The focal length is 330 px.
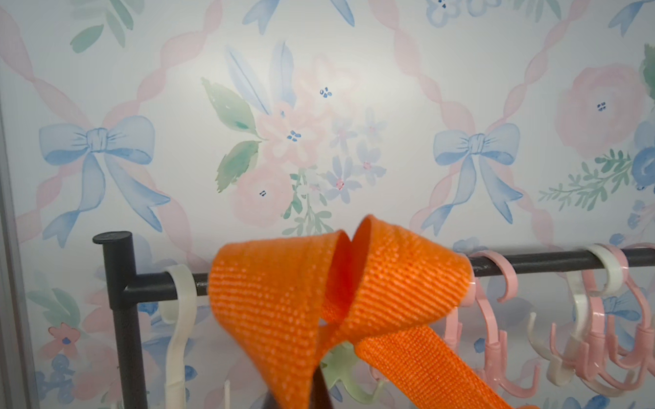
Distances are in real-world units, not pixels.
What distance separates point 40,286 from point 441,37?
65.6 cm

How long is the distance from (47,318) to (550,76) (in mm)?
814

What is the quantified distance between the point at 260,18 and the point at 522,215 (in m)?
0.50

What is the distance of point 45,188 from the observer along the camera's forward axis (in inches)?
15.85

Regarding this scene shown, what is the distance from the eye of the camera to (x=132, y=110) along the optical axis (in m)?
0.41

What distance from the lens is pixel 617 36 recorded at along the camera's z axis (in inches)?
20.96

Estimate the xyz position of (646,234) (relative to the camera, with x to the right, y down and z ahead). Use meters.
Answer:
(0.546, 0.044, 0.625)

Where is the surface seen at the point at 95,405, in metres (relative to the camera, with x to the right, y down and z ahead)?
(-0.349, 0.280, 0.483)

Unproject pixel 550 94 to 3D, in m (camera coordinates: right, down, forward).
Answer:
(0.344, -0.163, 0.534)

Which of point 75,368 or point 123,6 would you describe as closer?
point 123,6

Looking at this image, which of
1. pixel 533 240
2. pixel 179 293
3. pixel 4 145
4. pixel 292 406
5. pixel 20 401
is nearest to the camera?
pixel 292 406

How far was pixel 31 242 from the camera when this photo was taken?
0.41 metres

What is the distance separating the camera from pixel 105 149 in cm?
41.0

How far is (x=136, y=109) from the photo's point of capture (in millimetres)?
409

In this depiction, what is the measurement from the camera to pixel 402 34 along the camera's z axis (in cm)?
46.9

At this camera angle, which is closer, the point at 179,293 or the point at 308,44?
the point at 179,293

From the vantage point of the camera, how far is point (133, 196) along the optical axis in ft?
1.42

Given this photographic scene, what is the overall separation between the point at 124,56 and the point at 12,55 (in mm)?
128

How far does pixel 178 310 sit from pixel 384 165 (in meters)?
0.36

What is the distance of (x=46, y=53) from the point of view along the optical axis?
0.37 m

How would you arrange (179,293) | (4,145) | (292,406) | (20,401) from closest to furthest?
(292,406)
(179,293)
(4,145)
(20,401)

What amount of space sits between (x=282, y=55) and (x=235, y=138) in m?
0.13

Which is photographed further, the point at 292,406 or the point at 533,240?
the point at 533,240
